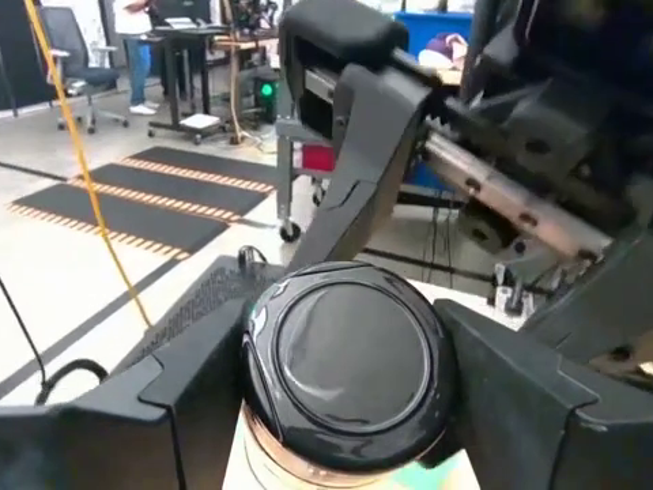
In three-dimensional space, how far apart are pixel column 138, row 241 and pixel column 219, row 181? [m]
About 1.02 metres
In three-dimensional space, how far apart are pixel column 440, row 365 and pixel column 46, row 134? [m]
About 5.13 metres
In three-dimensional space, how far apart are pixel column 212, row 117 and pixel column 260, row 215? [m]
About 2.13 metres
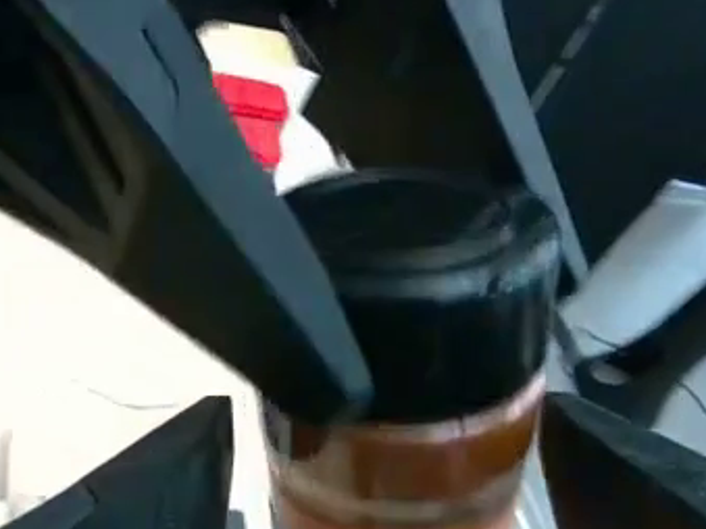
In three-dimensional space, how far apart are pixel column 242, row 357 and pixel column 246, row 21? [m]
About 0.08 metres
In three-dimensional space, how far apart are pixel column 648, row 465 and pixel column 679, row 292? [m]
About 2.50 metres
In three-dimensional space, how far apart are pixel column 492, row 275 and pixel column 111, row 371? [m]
About 0.40 metres
